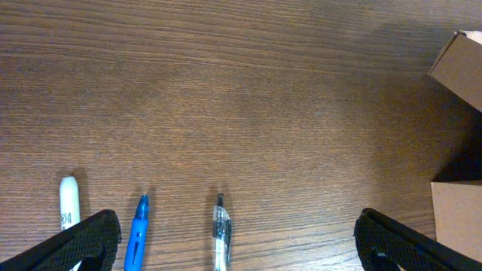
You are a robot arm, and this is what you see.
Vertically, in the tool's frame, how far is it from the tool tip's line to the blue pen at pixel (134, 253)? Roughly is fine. 3 inches down.
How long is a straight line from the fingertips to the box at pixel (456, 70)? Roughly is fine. 9 inches.
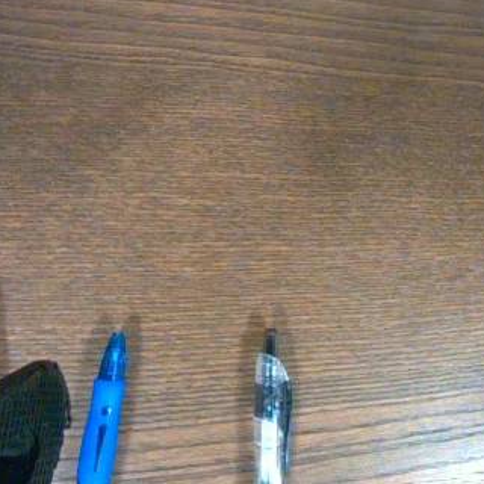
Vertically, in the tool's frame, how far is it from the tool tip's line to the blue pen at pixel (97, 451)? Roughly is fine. 3 inches down.
